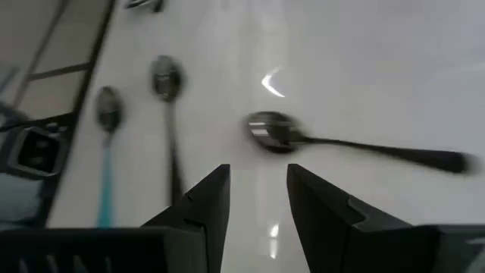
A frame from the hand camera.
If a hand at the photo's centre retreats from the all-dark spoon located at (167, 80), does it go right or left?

Right

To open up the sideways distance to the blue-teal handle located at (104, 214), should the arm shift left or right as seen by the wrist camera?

Right

